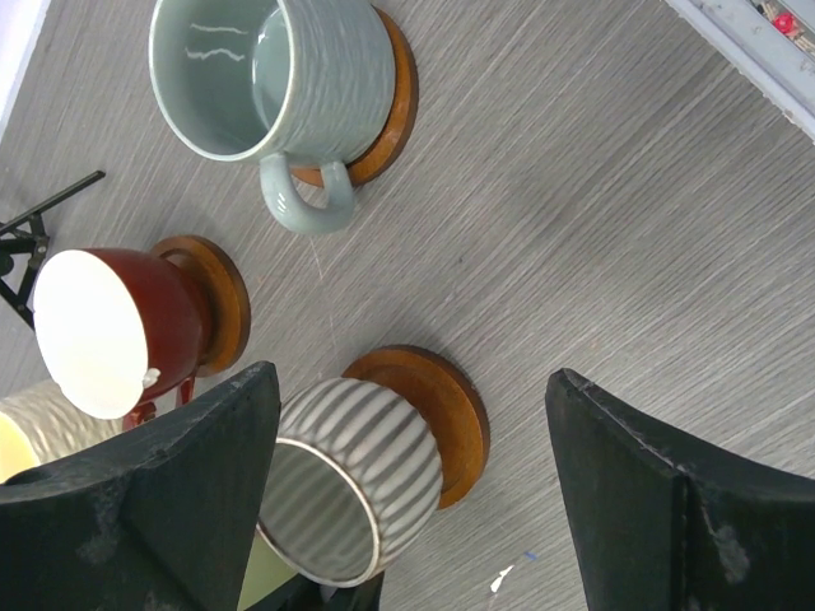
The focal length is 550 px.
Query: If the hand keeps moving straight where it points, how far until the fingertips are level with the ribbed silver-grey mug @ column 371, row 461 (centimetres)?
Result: 3.2 centimetres.
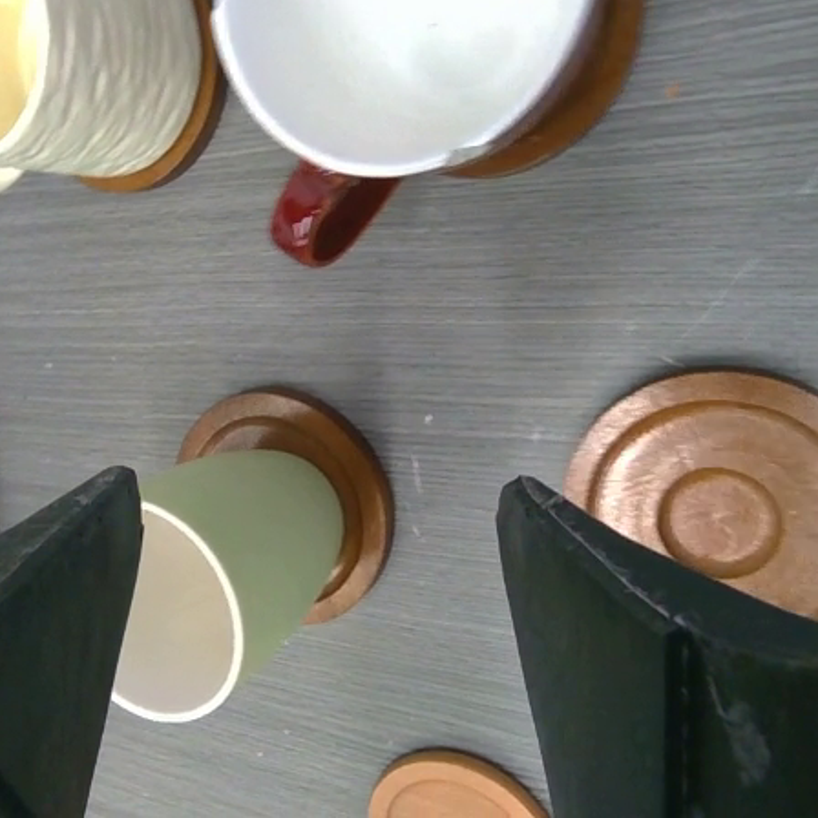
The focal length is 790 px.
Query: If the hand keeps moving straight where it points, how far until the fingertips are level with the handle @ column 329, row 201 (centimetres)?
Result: 11.7 centimetres.
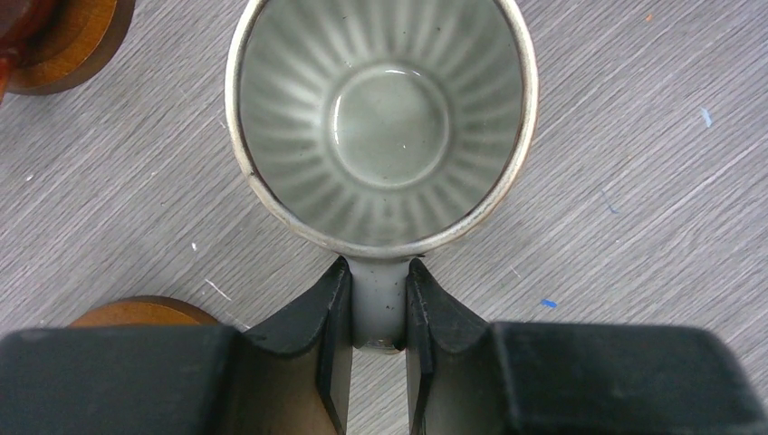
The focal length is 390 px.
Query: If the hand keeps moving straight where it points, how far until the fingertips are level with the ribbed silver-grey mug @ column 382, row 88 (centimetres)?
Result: 4.6 centimetres.
